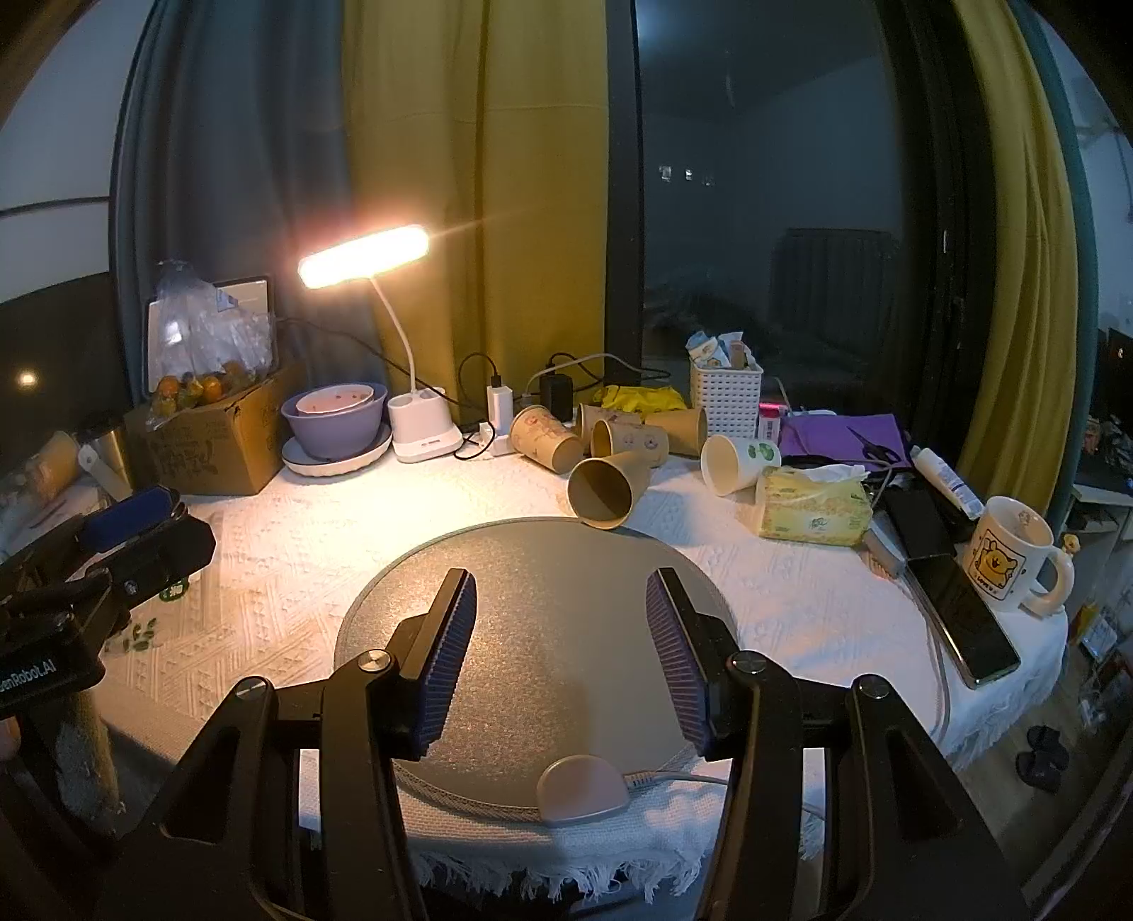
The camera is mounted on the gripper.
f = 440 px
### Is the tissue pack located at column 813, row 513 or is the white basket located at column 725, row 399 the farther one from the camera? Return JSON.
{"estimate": "white basket"}

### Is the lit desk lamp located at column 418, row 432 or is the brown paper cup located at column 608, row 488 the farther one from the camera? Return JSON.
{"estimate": "lit desk lamp"}

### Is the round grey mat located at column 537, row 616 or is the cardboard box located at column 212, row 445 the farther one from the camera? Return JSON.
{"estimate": "cardboard box"}

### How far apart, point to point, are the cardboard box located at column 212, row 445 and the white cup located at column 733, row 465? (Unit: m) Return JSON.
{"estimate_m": 0.654}

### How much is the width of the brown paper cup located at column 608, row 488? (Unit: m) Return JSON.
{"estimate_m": 0.082}

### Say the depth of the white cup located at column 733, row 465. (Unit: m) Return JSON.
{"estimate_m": 0.462}

